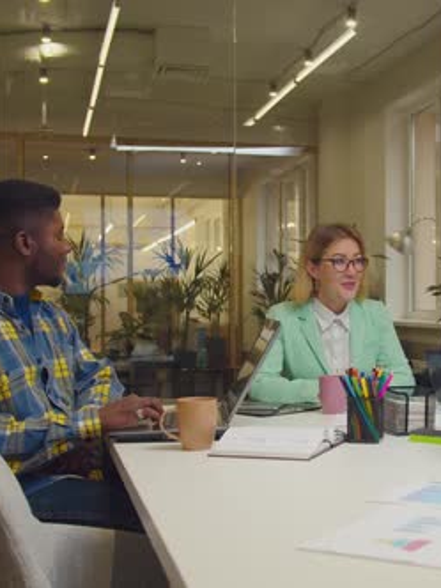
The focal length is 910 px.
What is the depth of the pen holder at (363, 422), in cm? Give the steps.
Opposite edges: (365, 399), (365, 442)
Physical size ≈ 9.1 cm
Size in pixels = 442 - 399 = 43 px
Distance = focal length * physical size / size in pixels = 910 * 9.1 / 43 = 192.6 cm
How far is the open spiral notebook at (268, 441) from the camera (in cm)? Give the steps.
Opposite edges: (214, 441), (340, 444)
Physical size ≈ 24.8 cm
Size in pixels = sqrt((340 - 214)^2 + (444 - 441)^2) = 126 px
Distance = focal length * physical size / size in pixels = 910 * 24.8 / 126 = 179.1 cm
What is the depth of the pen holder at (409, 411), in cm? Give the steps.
Opposite edges: (383, 411), (436, 411)
Physical size ≈ 11.7 cm
Size in pixels = 436 - 383 = 53 px
Distance = focal length * physical size / size in pixels = 910 * 11.7 / 53 = 200.9 cm
